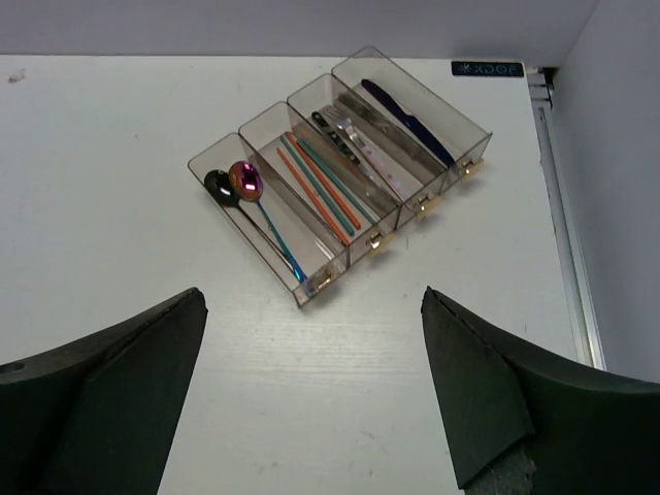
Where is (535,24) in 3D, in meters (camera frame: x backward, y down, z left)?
(-0.579, -0.333, -0.298)

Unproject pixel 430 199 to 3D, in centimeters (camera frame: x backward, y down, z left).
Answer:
(-50.2, -6.7, -12.4)

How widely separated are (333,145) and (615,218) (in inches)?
14.61

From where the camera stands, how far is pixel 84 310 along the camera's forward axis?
1.636 ft

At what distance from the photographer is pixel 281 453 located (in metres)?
0.426

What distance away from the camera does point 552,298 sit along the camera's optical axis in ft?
1.573

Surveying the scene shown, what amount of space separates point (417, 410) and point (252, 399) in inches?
7.17

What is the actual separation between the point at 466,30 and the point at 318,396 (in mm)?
557

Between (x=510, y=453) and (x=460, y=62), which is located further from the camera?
(x=460, y=62)

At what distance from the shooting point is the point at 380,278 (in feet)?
1.633

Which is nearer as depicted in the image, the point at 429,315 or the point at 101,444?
the point at 101,444

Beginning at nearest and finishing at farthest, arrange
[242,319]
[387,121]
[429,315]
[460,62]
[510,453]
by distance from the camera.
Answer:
1. [510,453]
2. [429,315]
3. [242,319]
4. [387,121]
5. [460,62]

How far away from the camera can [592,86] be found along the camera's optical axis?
549mm

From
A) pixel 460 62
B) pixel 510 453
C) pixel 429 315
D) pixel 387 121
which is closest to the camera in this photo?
pixel 510 453

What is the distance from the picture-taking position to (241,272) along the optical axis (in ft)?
1.672

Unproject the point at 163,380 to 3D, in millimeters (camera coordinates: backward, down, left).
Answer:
(-112, 35, 47)

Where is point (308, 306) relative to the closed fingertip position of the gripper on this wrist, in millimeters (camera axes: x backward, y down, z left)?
(-339, 47, 20)

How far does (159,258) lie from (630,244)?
57.2 cm

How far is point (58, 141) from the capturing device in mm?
607

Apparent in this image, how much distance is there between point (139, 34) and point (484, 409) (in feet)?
2.467

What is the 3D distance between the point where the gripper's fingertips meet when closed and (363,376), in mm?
330

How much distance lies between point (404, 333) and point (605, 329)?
9.63 inches

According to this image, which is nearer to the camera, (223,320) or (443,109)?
(223,320)

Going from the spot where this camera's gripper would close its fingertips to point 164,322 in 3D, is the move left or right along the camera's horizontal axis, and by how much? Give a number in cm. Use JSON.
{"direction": "left", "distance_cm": 4.0}

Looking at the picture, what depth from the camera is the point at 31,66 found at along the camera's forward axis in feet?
2.210

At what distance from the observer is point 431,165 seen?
1.792 ft

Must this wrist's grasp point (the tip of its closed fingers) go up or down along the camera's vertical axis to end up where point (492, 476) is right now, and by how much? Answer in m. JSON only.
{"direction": "down", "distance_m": 0.032}
